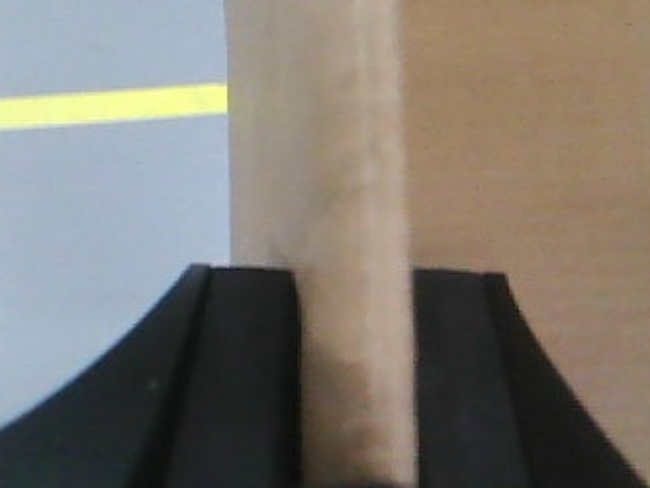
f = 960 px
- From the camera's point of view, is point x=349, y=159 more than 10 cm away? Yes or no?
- No.
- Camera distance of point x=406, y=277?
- ~8.7 cm.
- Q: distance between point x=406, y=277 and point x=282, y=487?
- ~2.0 cm.
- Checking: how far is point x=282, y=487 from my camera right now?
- ~8.1 cm.
